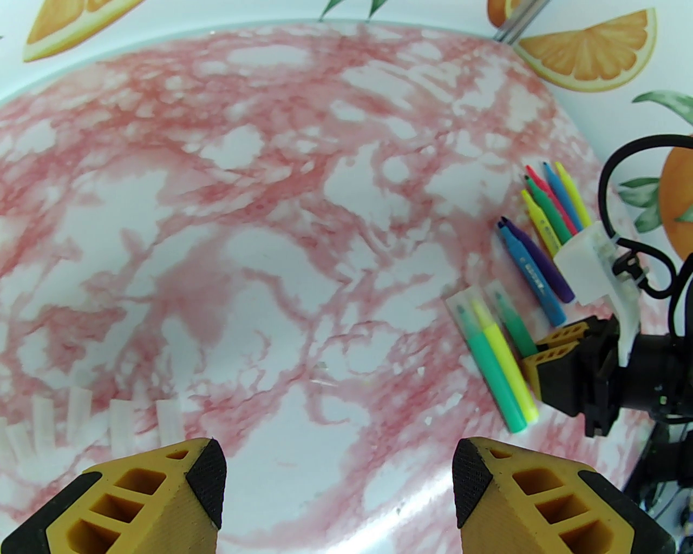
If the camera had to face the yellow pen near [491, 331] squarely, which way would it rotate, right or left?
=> right
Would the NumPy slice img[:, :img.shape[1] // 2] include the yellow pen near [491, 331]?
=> no
